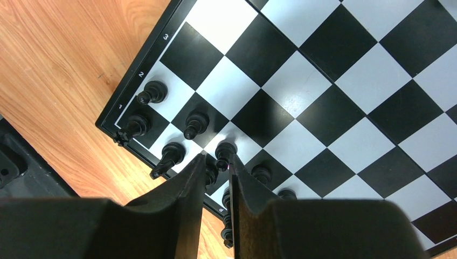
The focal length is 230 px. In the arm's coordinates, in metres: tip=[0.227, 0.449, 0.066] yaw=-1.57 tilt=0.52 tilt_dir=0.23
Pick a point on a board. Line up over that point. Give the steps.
Board: at (318, 79)
Going straight down, the gripper lands at: (222, 144)
Error right in the image ≈ 0.061 m
Error up in the image ≈ 0.048 m
Image right, in the arm's axes = (cos(yaw), sin(yaw)) = (cos(-1.57), sin(-1.57)) = (0.001, -1.000)
Image up, in the arm's axes = (-sin(yaw), cos(yaw)) = (1.000, 0.001)
Move = error right · image right + error up · image up = 0.061 · (0.001, -1.000) + 0.048 · (1.000, 0.001) = (0.048, -0.061) m
Target = tip + move = (0.227, 0.449) + (0.048, -0.061) = (0.275, 0.388) m
Distance to move = √(0.048² + (-0.061)²) = 0.078 m
Lined up before moving (within 0.02 m)? 0.078 ≥ 0.02, so no
